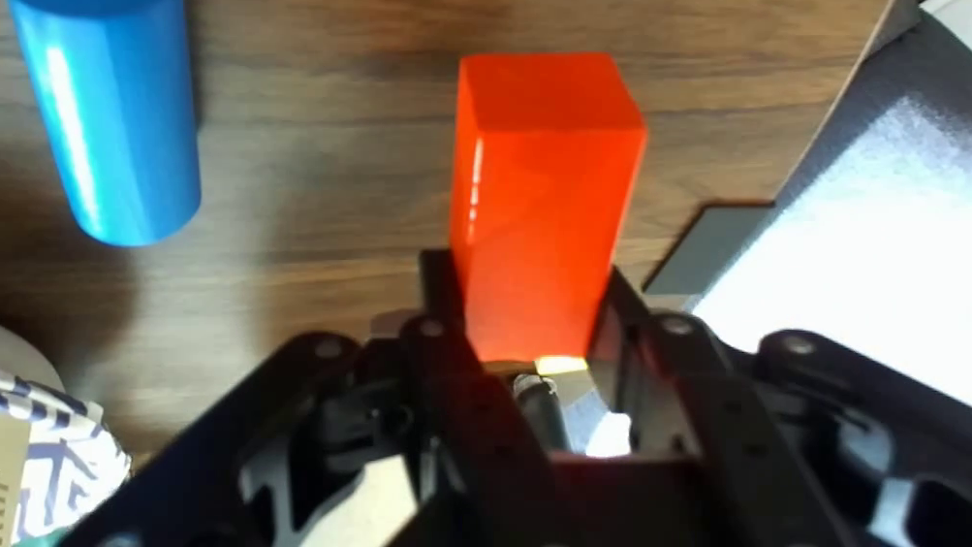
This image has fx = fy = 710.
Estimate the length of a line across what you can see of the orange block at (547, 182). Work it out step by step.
Real span ≈ 6.2 cm
Edges: (539, 355), (553, 54)
Apparent span = √((553 - 539)² + (355 - 54)²) = 301 px
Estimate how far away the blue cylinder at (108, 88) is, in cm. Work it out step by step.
Real span ≈ 2.8 cm
Edges: (39, 107), (189, 66)
Apparent span = √((189 - 39)² + (107 - 66)²) = 156 px
Depth = focal length × real span / apparent span = 710 × 2.8 / 156 = 12.7 cm
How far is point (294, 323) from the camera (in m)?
0.248
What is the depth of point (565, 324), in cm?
14.5
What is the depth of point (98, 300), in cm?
22.1
